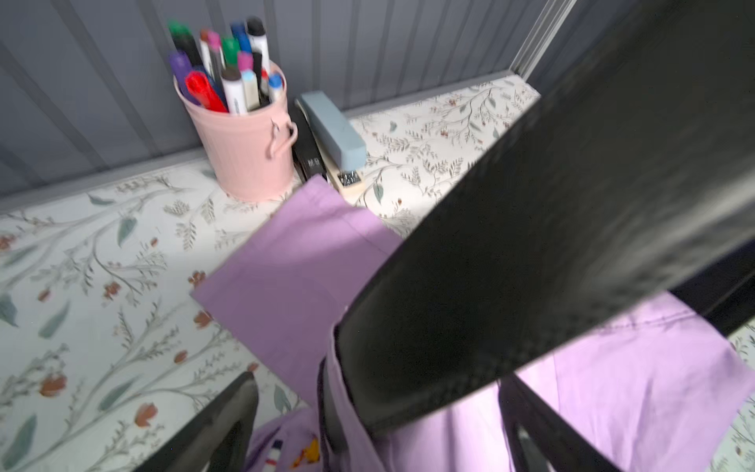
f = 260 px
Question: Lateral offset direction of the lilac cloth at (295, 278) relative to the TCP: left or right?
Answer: left

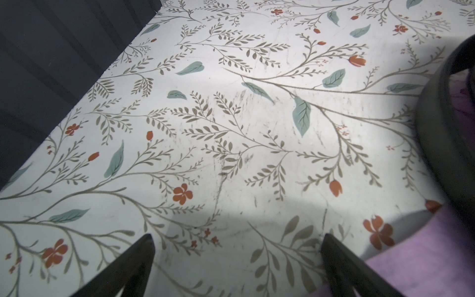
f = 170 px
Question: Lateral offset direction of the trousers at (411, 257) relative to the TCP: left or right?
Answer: right

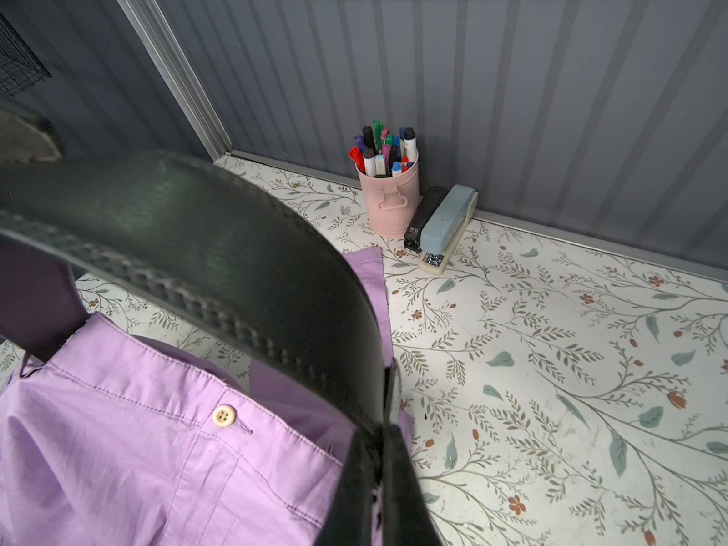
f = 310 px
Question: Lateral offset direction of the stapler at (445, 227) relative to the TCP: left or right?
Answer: right

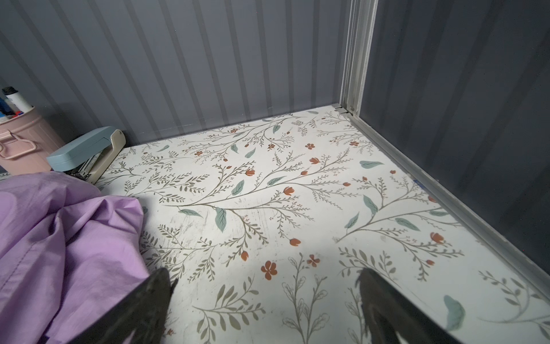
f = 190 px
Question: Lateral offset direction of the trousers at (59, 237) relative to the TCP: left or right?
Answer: left

